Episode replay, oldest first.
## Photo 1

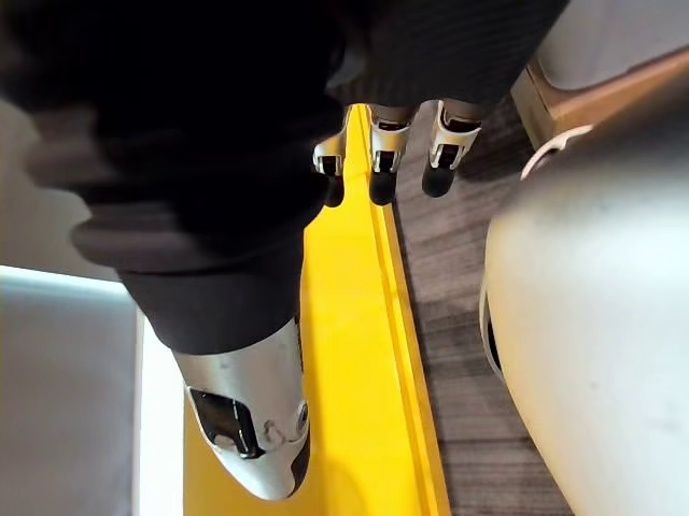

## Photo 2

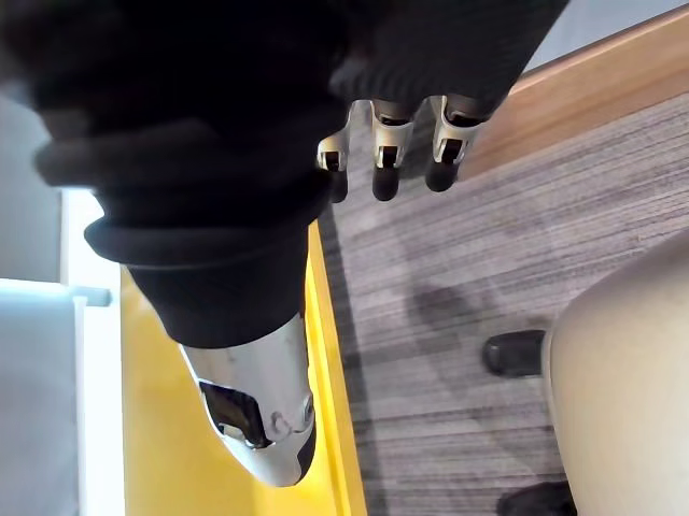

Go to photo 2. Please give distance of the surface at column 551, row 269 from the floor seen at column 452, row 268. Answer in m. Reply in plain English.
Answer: Straight-line distance, the surface at column 551, row 269 to the floor seen at column 452, row 268: 0.153 m.
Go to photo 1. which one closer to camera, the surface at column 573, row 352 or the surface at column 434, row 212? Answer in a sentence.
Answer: In the comparison between the surface at column 573, row 352 and the surface at column 434, row 212, the closer to the camera is the surface at column 573, row 352.
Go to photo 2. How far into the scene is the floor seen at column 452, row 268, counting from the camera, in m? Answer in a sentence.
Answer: The camera's distance to the floor seen at column 452, row 268 comes out to 0.607 m.
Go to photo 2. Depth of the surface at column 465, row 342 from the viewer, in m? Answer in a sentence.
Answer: The photo places the surface at column 465, row 342 at a depth of 0.577 m.
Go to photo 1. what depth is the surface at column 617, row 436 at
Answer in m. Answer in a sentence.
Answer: The camera sees the surface at column 617, row 436 at a depth of 0.076 m.
